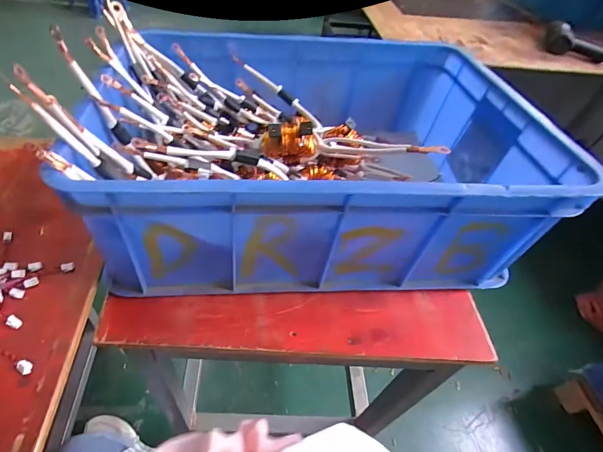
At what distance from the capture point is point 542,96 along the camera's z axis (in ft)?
5.062

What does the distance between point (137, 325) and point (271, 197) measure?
0.244m

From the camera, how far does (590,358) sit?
1082 millimetres

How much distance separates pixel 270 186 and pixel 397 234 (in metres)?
0.176

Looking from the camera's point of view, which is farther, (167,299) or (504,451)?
(504,451)

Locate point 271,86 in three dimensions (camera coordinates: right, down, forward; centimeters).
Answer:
(-5.6, -25.0, 60.4)

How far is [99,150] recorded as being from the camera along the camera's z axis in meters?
0.367

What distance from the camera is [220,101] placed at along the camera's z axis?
1.961ft

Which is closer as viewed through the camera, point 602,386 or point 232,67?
point 232,67

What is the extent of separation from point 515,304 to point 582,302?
0.359 meters

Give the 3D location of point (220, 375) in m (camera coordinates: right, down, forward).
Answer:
(-0.247, 0.450, 0.997)

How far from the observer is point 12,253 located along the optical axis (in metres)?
0.426

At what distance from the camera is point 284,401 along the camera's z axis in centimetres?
100.3

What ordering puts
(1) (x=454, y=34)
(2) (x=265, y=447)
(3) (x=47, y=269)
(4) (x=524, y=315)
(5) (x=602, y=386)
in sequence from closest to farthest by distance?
(2) (x=265, y=447), (3) (x=47, y=269), (5) (x=602, y=386), (4) (x=524, y=315), (1) (x=454, y=34)

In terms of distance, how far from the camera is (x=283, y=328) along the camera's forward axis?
445 mm

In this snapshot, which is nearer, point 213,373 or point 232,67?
point 232,67

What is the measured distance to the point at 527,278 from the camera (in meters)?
1.226

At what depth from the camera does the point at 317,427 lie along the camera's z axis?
780 millimetres

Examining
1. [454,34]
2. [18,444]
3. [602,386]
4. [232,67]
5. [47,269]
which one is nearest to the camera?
[18,444]

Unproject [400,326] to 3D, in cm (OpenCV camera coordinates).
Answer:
(12.8, 13.5, 46.9)

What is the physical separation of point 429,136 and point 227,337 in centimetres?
57.7

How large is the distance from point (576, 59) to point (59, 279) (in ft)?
5.300

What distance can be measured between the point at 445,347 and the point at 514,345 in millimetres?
867
